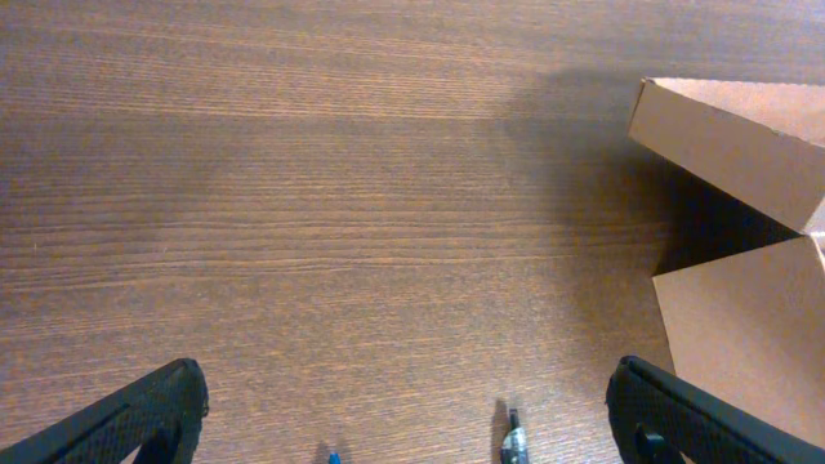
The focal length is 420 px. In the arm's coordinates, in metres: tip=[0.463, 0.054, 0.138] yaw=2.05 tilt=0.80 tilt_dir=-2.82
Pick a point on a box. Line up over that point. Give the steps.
Box: pixel (737, 130)
Spot straight below the gripper: (368, 378)
Offset right in the image ≈ 0.179 m
Offset up in the image ≈ 0.122 m
Image right, in the arm's axes = (cos(yaw), sin(yaw)) = (cos(2.05), sin(2.05)) = (-0.461, 0.887)
Image up, in the arm's axes = (-sin(yaw), cos(yaw)) = (-0.887, -0.461)
Move = offset right × image right + offset up × image up = 0.179 × (-0.461, 0.887) + 0.122 × (-0.887, -0.461) = (-0.191, 0.103) m
Goal = tip + move = (0.463, 0.054) + (-0.191, 0.103) = (0.272, 0.157) m
Distance to move = √((-0.191)² + 0.103²) = 0.217 m
Already lined up (within 0.02 m)? 0.217 ≥ 0.02, so no
